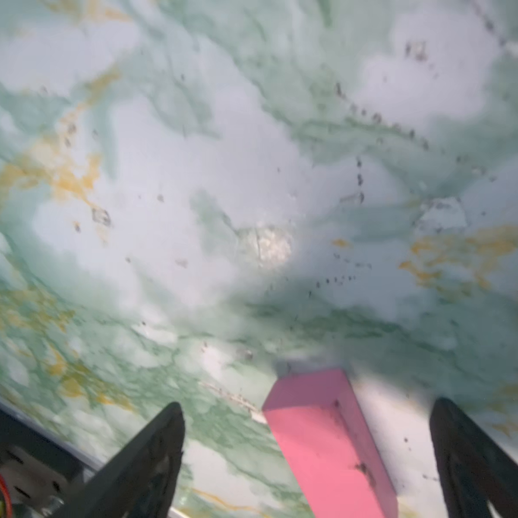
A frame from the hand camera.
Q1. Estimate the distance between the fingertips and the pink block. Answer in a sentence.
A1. The pink block is located 0.2 inches from the end effector's fingertips.

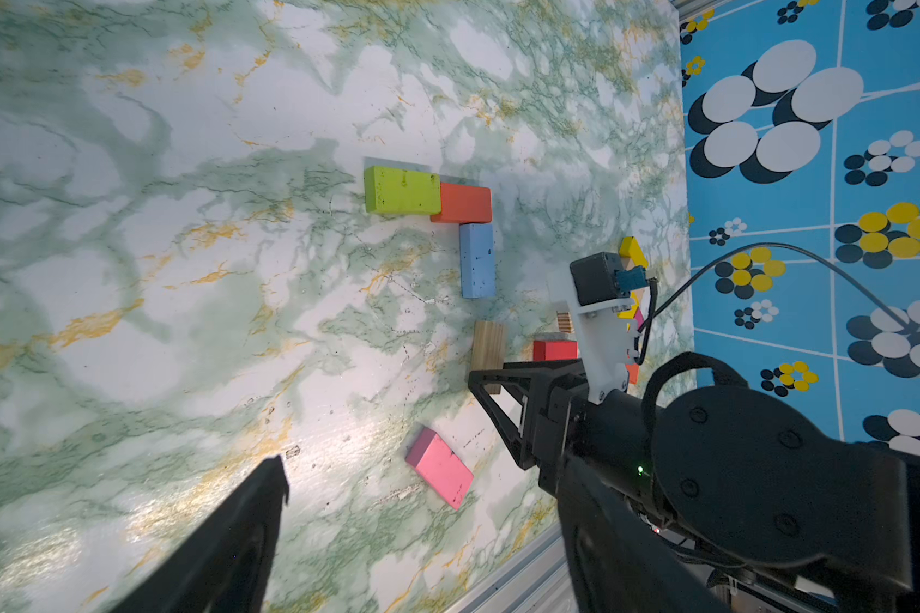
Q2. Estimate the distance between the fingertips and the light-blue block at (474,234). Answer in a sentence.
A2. The light-blue block at (474,234) is located 9.5 inches from the end effector's fingertips.

